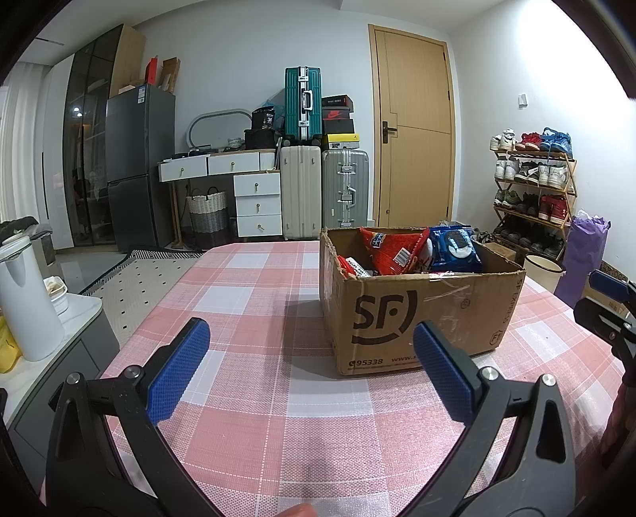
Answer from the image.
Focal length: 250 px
The segment joining the spot at (410,73) and the red packet @ (392,251) has a length of 3.1 m.
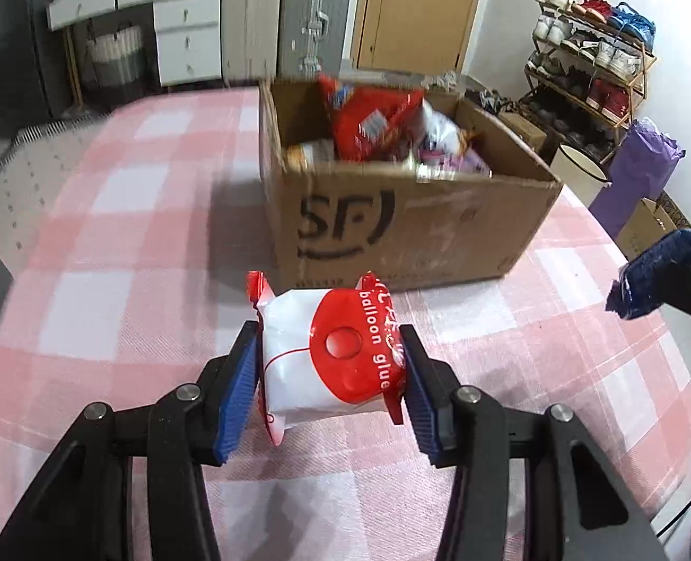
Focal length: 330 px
The segment joining the white-red packet @ (333,354) and the spot at (344,64) has a length of 2.9 m.
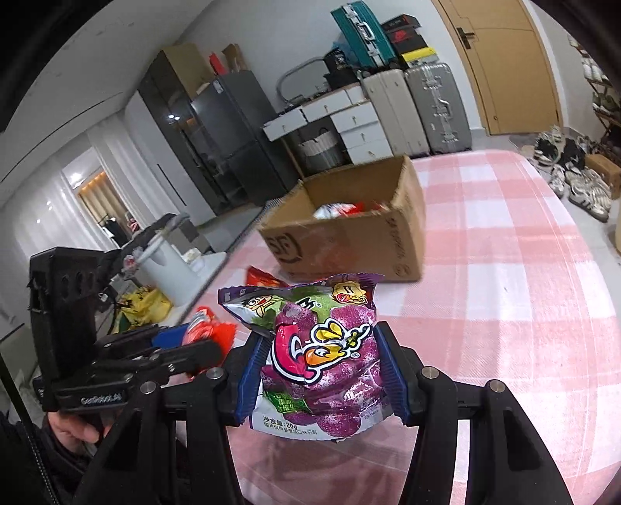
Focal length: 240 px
The segment joining the purple snack bag @ (317,349) and the dark cabinet @ (217,140) has a length of 2.9 m.
